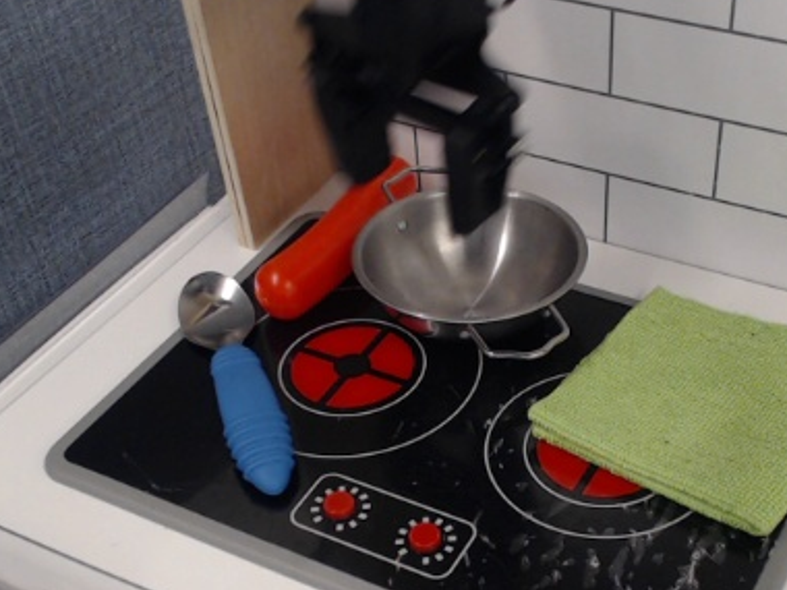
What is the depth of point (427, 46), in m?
0.449
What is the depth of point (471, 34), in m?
0.466
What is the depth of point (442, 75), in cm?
45.3
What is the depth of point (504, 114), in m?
0.448
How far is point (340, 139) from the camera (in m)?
0.503
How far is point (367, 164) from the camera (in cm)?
52.3
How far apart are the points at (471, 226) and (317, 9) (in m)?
0.101
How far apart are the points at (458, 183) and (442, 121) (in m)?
0.024
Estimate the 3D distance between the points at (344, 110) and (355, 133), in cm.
1.3
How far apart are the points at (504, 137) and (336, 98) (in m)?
0.076
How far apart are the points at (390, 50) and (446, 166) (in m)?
0.045
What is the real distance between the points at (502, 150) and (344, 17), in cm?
8.5
